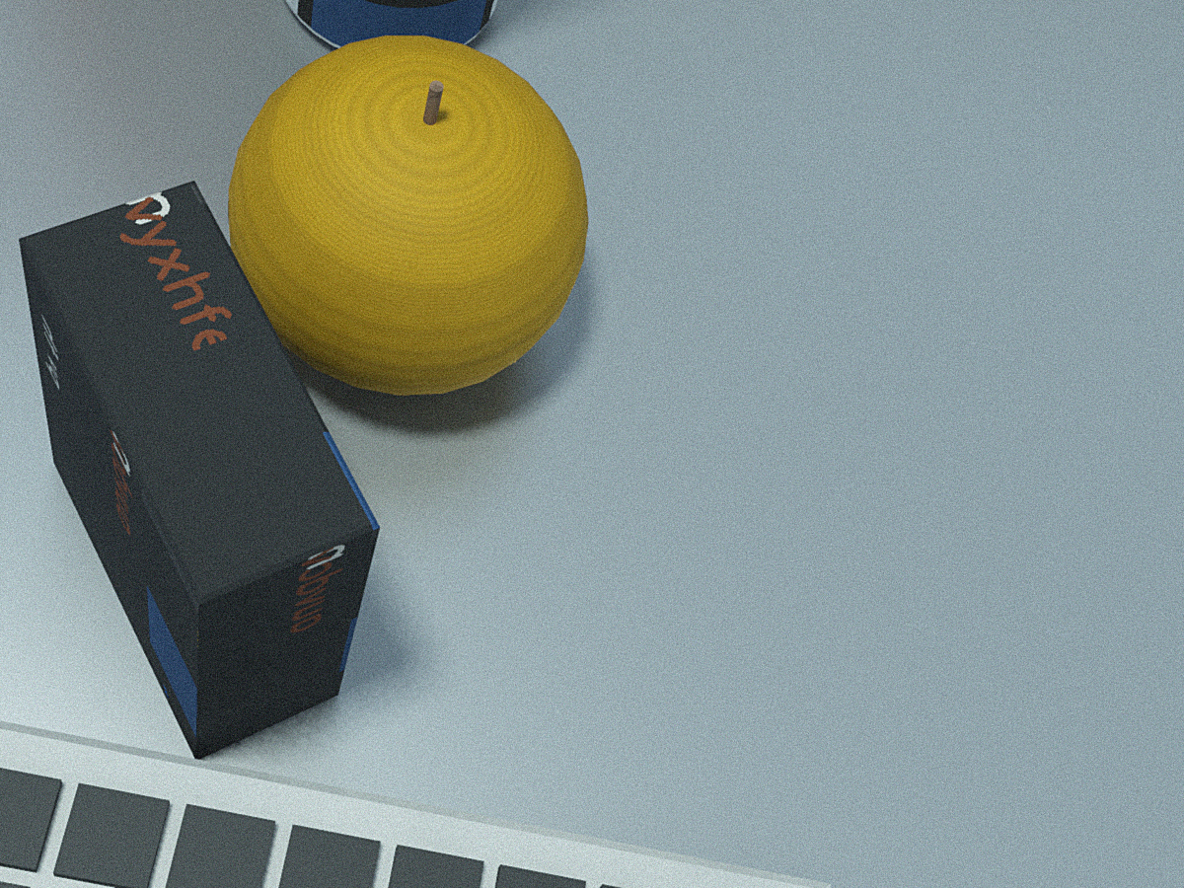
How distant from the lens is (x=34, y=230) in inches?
14.68

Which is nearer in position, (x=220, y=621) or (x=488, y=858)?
(x=220, y=621)

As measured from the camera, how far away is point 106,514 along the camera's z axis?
1.016 ft

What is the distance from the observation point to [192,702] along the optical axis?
0.303 meters

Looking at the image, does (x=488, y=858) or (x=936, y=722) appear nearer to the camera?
(x=488, y=858)

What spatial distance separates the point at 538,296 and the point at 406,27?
0.093 metres

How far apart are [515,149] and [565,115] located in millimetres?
88

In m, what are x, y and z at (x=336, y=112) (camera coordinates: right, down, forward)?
(-0.047, -0.061, 0.325)

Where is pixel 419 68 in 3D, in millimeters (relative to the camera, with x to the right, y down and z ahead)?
(-32, -71, 332)

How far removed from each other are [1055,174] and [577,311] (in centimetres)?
13.3

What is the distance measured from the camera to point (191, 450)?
0.266m

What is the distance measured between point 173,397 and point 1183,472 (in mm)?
244

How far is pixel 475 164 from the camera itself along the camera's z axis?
0.324m

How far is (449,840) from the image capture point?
0.321 metres

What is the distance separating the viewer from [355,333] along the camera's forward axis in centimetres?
33.0

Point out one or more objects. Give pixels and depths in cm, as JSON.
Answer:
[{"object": "box", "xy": [197, 465], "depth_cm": 26.6}]

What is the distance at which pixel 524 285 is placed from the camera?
33.3cm

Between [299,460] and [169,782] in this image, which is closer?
[299,460]
